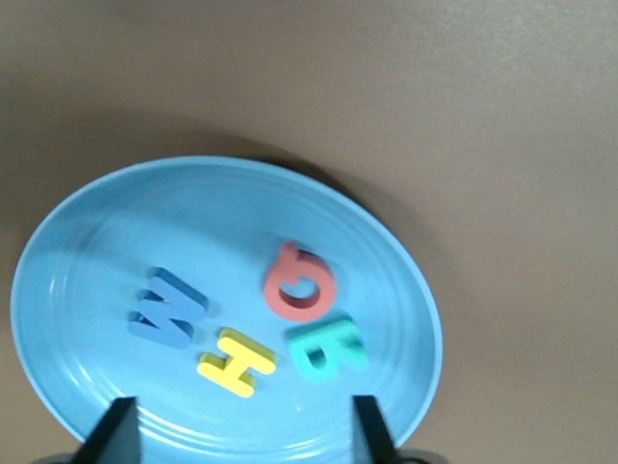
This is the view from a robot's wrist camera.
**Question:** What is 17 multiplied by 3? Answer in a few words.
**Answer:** It is 51

**Question:** I need to know which of the spot at pixel 165,334 and the spot at pixel 577,138 is farther from the camera.
**Answer:** The spot at pixel 165,334

**Question:** Please report the distance between the lens and the spot at pixel 464,420.
**Answer:** Roughly 11.0 inches

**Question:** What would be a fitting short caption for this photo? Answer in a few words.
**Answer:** Colourful letters on a blue plate

**Question:** How far is the spot at pixel 153,96 from me, looking through this camera?
**Answer:** Roughly 8.0 inches

**Question:** The spot at pixel 301,120 closer than the blue plate @ 92,291? (yes/no)
**Answer:** Yes

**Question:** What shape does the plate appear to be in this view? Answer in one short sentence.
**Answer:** It appears oval.

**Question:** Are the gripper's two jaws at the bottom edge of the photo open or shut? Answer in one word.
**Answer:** Open

